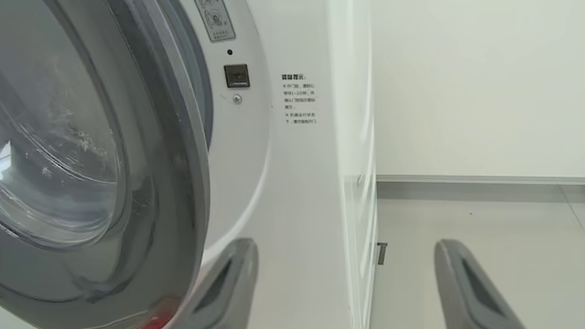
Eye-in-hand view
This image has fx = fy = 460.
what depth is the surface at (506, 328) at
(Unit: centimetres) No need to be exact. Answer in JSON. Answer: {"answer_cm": 8}
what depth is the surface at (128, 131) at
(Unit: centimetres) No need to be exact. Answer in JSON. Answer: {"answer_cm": 31}
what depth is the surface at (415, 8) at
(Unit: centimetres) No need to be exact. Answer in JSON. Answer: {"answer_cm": 93}
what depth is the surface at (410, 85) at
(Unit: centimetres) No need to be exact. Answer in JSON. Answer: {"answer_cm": 99}
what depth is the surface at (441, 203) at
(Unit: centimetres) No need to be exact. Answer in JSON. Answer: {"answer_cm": 111}
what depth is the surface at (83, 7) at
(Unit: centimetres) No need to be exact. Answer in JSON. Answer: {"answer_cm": 29}
